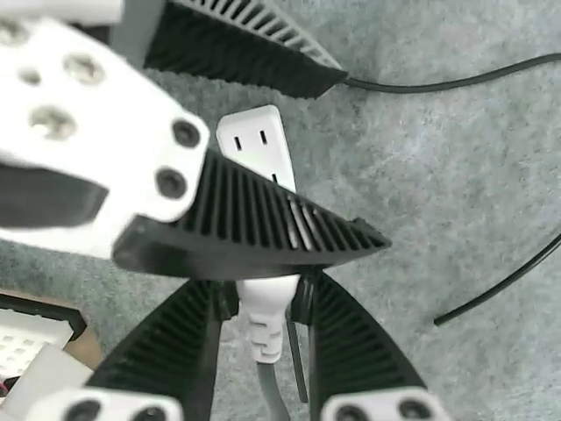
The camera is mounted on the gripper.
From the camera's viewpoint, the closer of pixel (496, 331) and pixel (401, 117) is pixel (401, 117).
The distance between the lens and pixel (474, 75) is 19.0 cm.
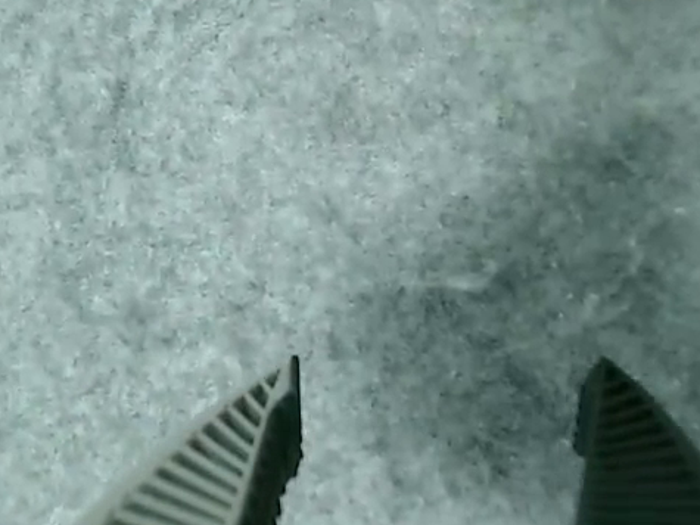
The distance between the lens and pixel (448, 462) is 14.9 cm.
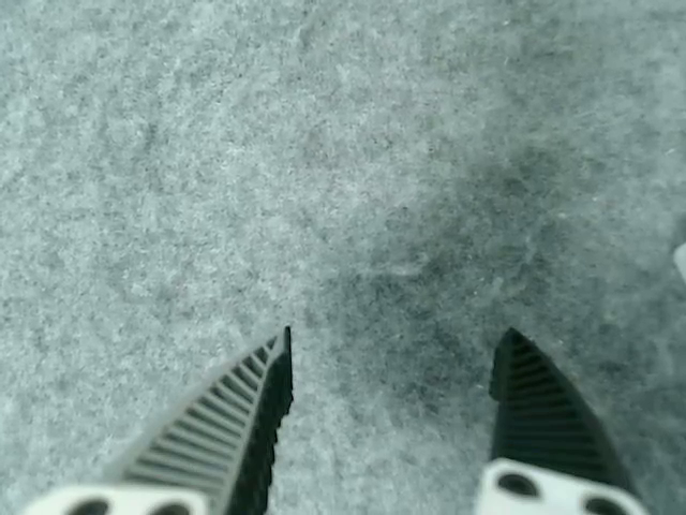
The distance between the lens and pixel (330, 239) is 16.0 cm.
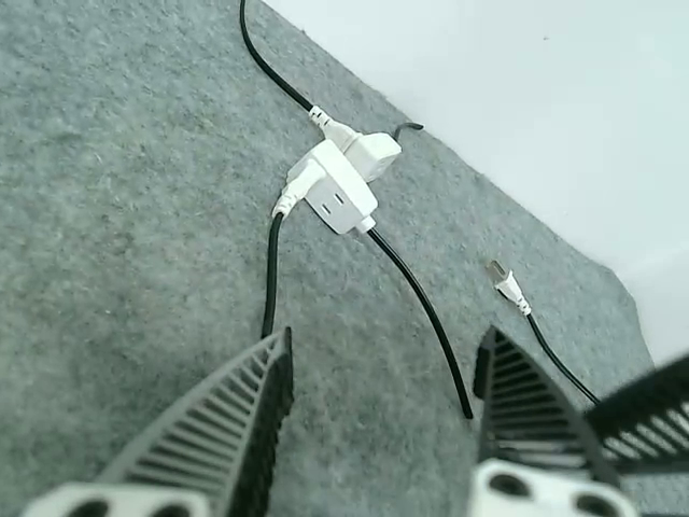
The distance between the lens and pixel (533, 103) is 48.1 cm.
